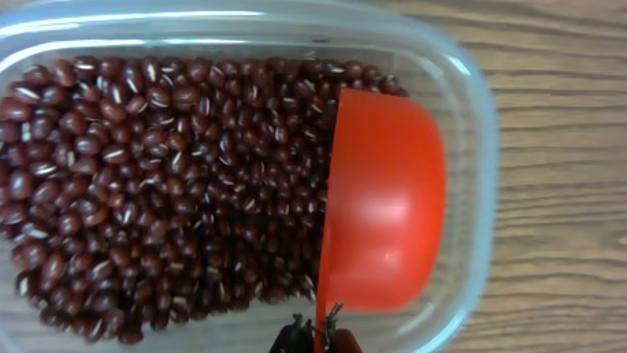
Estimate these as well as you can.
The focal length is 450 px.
the spot at (623, 286) observed depth = 0.260 m.
the spot at (201, 229) z distance from camera = 0.158 m.
closest to lens, the spot at (258, 271) or the spot at (237, 352) = The spot at (258, 271).
the spot at (118, 242) camera range = 0.147 m.
